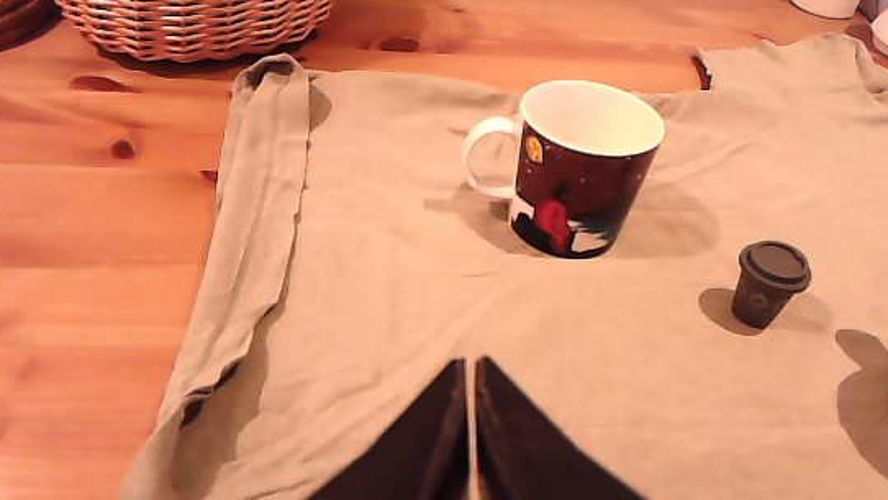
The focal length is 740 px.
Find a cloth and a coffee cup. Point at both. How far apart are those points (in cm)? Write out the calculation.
Cloth: pixel (359, 269), depth ≈ 40.5 cm
Coffee cup: pixel (577, 122), depth ≈ 44.1 cm
Gap across the image ≈ 15.2 cm
Depth gap = 44.1 - 40.5 = 3.6 cm
Straight-line distance = √(gap across the image² + depth gap²) = √(15.2² + 3.6²) = 15.6 cm
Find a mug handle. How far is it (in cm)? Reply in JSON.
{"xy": [493, 125], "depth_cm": 43.0}
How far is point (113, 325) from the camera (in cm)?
35.7
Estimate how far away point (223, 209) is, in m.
0.420
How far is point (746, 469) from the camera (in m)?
0.334
